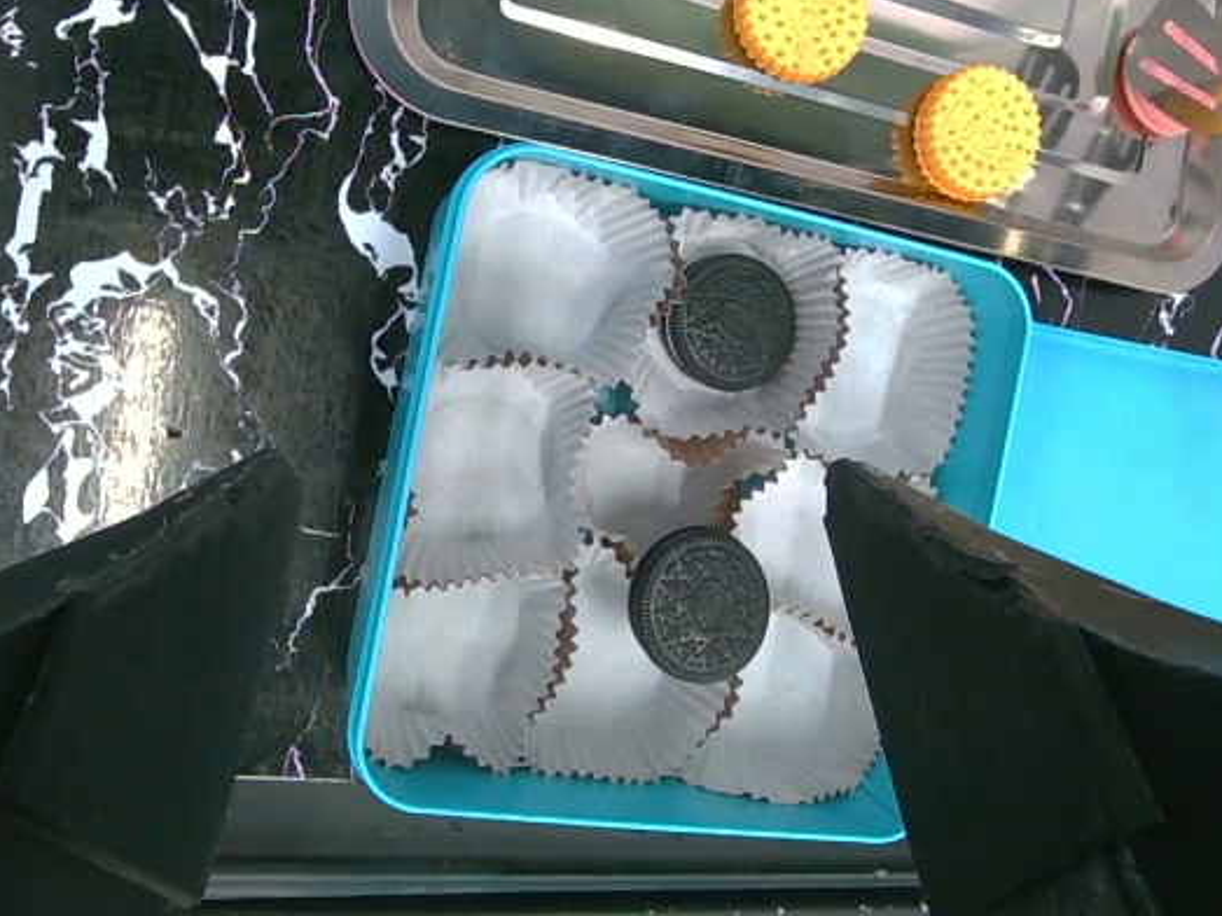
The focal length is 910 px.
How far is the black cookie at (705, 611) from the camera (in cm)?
28.5
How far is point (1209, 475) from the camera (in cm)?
37.4
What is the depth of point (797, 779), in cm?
30.1
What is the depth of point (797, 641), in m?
0.30
